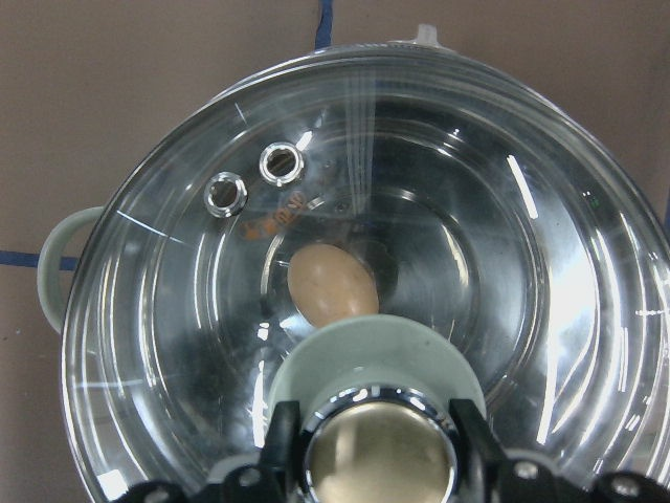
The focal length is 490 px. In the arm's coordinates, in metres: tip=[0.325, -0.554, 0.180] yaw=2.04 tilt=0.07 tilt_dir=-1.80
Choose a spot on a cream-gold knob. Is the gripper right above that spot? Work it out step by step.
Cream-gold knob: at (377, 461)
Going straight down, the gripper lands at: (372, 427)
Offset right in the picture ≈ 0.001 m
Offset up in the picture ≈ 0.005 m, after correcting for the viewing angle (in raw pixels, the point is below the landing spot)
Picture right, in the arm's axes = (cos(yaw), sin(yaw)) = (cos(2.04), sin(2.04)) = (-0.452, 0.892)
Picture up, in the arm's axes = (-sin(yaw), cos(yaw)) = (-0.892, -0.452)
Move = offset right × picture right + offset up × picture up = 0.001 × (-0.452, 0.892) + 0.005 × (-0.892, -0.452) = (-0.005, -0.001) m
New position = tip + move = (0.325, -0.554) + (-0.005, -0.001) = (0.320, -0.555) m
Distance to move = √((-0.005)² + (-0.001)²) = 0.005 m
Lined up (within 0.02 m)? 0.005 < 0.02, so yes
